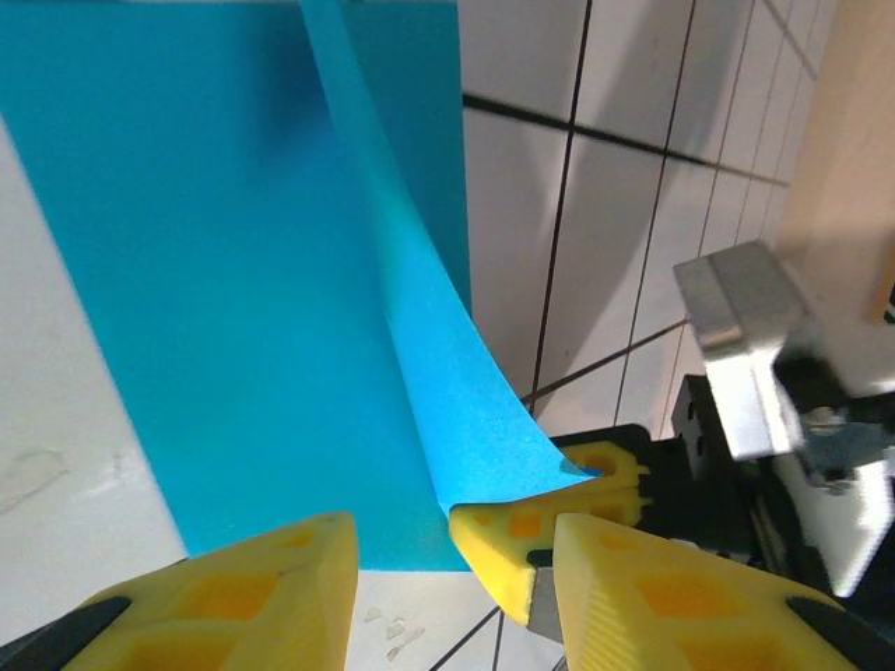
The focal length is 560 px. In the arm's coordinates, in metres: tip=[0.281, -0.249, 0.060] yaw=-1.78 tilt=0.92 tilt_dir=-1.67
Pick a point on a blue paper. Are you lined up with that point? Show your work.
Blue paper: pixel (197, 182)
Where the gripper would land, going straight down: (271, 442)
Error right in the picture ≈ -0.008 m
Error up in the picture ≈ 0.057 m
Picture right, in the arm's axes = (cos(yaw), sin(yaw)) = (cos(-1.78), sin(-1.78)) = (-0.208, -0.978)
Picture up, in the arm's axes = (-sin(yaw), cos(yaw)) = (0.978, -0.208)
Move = error right × picture right + error up × picture up = -0.008 × (-0.208, -0.978) + 0.057 × (0.978, -0.208) = (0.057, -0.004) m
Target = tip + move = (0.281, -0.249) + (0.057, -0.004) = (0.338, -0.253) m
Length of the move = √(0.057² + (-0.004)²) = 0.057 m
Lined up (within 0.02 m)? 0.057 ≥ 0.02, so no
